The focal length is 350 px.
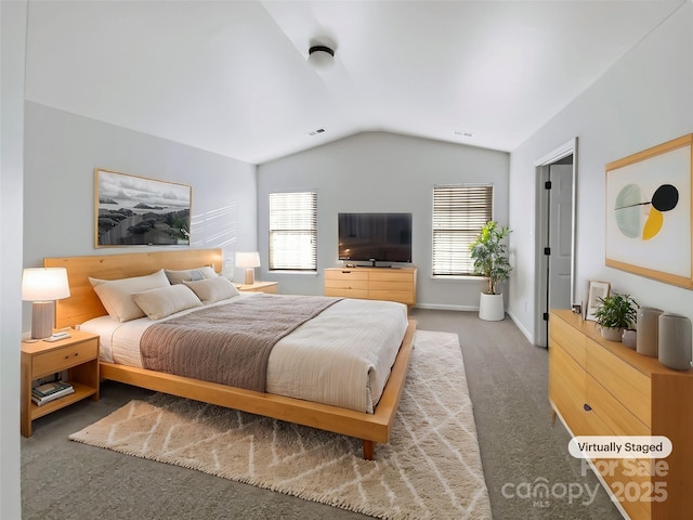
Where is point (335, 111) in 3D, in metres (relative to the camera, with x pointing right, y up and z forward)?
(-0.15, 2.02, 4.73)

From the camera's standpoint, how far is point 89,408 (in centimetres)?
271

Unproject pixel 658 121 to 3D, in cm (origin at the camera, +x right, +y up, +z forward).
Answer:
(171, 76, 191)

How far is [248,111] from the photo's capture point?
163 inches

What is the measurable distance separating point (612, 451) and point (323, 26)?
3352 millimetres

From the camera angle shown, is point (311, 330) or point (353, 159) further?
point (353, 159)

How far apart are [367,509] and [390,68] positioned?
3.46m

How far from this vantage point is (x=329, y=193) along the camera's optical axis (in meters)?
6.18

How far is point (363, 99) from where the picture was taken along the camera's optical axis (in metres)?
4.35

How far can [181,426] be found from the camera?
2.45 meters

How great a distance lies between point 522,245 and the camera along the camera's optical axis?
4703 mm

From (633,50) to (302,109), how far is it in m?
3.35

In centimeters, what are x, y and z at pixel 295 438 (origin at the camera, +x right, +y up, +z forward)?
(-34, -118, 230)

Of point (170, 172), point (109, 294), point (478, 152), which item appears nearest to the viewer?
point (109, 294)

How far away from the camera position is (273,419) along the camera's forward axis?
2.53 m

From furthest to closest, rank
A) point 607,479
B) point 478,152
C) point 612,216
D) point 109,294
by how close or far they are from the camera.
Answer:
1. point 478,152
2. point 109,294
3. point 612,216
4. point 607,479

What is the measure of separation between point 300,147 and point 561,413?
5268 mm

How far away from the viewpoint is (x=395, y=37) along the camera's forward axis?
2730 mm

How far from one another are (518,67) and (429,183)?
3.04m

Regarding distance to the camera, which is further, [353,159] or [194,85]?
[353,159]

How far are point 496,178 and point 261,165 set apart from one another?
13.3 ft

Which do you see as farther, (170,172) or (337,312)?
(170,172)

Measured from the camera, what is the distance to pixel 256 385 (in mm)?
2344
